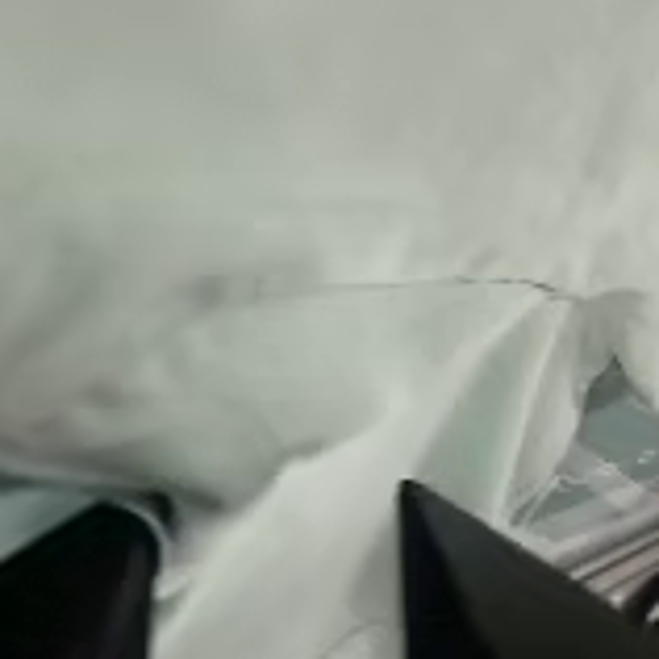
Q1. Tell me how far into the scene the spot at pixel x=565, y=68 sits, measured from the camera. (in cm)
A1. It's roughly 18.0 centimetres from the lens.

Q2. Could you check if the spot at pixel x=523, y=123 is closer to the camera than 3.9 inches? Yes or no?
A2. No

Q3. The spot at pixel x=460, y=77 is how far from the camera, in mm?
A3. Around 164 millimetres.

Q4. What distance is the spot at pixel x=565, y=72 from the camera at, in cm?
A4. Maybe 18.1 centimetres.

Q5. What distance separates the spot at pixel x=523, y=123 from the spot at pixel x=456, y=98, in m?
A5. Approximately 0.022 metres.

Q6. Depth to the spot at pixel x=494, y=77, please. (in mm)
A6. Estimated at 169 millimetres.

